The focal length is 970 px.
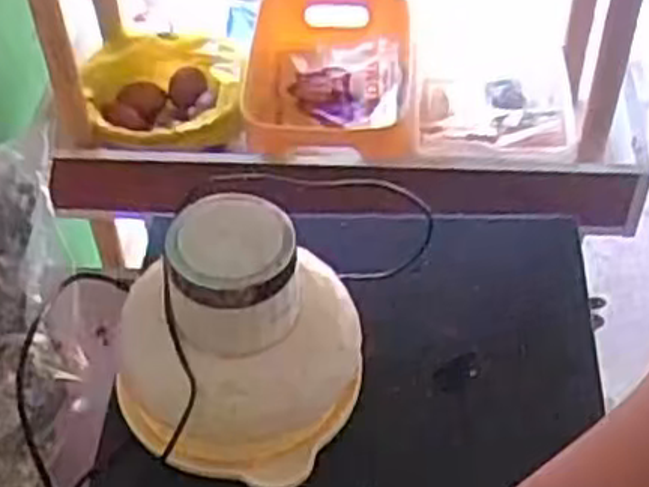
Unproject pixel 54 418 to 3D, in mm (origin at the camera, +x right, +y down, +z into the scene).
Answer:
(-192, 125, 677)

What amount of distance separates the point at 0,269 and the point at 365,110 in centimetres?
45.3

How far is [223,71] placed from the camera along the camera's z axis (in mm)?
1095

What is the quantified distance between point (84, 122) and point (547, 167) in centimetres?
44.2

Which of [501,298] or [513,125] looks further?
[513,125]

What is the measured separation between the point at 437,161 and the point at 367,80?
15.7cm

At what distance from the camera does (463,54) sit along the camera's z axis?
1127 mm

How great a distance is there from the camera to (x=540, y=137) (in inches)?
37.15

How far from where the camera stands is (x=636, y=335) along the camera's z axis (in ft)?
6.801

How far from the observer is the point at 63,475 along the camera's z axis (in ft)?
2.219

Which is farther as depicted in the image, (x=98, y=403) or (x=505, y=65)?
(x=505, y=65)

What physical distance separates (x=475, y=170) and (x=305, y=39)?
0.960 feet

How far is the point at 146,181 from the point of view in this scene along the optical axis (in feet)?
3.184

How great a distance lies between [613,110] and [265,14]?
411 millimetres

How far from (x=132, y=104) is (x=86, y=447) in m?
0.481

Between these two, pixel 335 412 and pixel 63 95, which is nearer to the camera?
pixel 335 412

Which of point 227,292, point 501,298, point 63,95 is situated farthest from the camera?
point 63,95

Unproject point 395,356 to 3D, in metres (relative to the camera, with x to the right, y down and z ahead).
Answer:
(0.059, 0.095, 0.804)

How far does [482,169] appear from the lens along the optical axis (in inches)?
36.08

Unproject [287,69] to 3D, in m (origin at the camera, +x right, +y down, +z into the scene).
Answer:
(-0.041, -0.192, 1.098)

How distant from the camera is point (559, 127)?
38.09 inches

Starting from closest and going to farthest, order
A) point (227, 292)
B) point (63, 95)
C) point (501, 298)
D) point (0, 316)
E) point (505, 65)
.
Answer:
point (227, 292) → point (0, 316) → point (501, 298) → point (63, 95) → point (505, 65)

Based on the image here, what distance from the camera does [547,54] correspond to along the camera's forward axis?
45.95 inches
